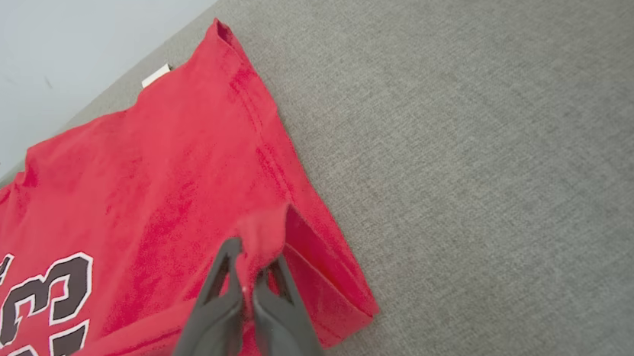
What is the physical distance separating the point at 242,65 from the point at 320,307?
0.163 metres

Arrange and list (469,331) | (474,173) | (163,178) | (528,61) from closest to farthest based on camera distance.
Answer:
(469,331)
(474,173)
(528,61)
(163,178)

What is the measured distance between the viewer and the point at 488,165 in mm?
161

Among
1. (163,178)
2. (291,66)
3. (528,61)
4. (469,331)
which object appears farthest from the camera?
(291,66)

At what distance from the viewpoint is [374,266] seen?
152 millimetres

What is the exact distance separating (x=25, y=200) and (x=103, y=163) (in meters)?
0.089

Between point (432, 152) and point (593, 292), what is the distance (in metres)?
0.075

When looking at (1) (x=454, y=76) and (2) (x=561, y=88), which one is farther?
(1) (x=454, y=76)

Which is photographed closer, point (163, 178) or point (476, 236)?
point (476, 236)

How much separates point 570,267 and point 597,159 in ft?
0.142

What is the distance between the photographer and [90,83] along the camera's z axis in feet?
1.625

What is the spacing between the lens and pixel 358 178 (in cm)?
17.5

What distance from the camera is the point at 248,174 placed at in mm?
184

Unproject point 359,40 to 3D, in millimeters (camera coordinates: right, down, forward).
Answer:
(24, -79, 229)

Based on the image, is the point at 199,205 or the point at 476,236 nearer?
the point at 476,236

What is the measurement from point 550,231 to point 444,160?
4.7 centimetres

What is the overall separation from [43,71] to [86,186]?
33.9 cm

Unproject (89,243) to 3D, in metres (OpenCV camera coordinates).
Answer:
(-0.134, 0.039, 0.203)

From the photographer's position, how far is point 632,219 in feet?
0.445

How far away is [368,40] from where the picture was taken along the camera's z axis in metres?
0.226

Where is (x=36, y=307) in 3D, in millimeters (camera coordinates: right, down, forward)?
(-162, 75, 190)

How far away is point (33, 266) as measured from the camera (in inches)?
8.39

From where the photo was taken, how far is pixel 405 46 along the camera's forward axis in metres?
0.213
